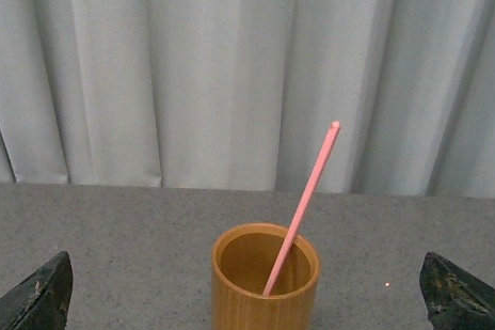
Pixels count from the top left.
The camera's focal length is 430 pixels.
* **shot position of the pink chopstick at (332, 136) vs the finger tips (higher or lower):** higher
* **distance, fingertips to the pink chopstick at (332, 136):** 24 cm
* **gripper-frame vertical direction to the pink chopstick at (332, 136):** down
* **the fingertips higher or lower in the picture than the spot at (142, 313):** higher
